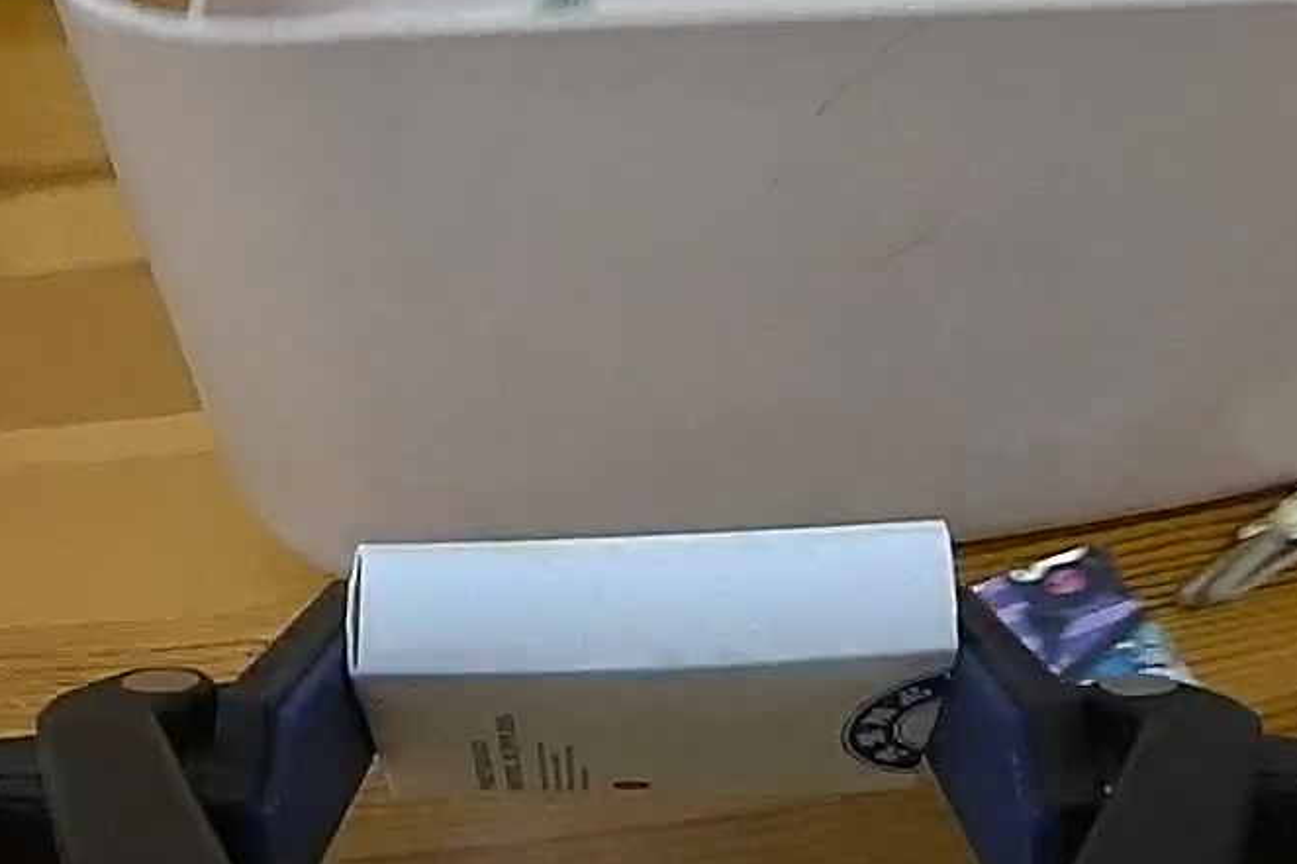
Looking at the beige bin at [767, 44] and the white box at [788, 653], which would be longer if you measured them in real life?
The beige bin

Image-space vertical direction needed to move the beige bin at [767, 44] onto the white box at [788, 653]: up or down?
Down

